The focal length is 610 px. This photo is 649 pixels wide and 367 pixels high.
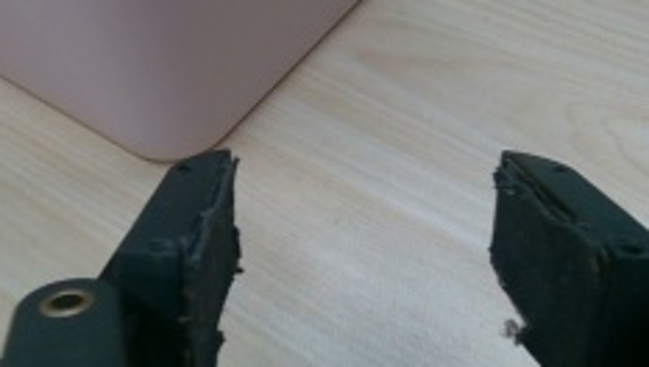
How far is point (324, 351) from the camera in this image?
15.4 cm

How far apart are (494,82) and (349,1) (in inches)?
2.44

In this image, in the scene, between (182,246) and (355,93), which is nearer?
(182,246)

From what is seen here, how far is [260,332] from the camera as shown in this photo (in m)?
0.157

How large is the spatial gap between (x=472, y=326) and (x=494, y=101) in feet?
0.276

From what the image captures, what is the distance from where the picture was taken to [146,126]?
173mm

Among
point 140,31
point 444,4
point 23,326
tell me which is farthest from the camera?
point 444,4

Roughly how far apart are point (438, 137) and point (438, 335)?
0.222ft

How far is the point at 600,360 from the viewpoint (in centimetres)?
7.6

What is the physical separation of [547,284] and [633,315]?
0.013m

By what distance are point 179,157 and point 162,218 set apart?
0.357ft

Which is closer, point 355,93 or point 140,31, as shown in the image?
point 140,31

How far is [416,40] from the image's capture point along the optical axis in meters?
0.227

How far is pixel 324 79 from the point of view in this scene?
21.2 centimetres

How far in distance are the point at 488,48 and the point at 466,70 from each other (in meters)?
0.016

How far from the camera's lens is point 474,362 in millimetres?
153

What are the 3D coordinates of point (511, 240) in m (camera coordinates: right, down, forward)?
(0.029, 0.009, 0.096)

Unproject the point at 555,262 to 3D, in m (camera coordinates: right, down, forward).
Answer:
(0.031, 0.011, 0.083)

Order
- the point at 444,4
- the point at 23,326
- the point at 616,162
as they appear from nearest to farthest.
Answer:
the point at 23,326, the point at 616,162, the point at 444,4

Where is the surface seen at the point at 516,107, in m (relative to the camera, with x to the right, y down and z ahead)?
(0.065, -0.026, 0.207)

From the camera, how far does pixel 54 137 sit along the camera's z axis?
0.193m

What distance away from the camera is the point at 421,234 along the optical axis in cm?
17.5

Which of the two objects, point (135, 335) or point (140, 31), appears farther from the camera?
point (140, 31)
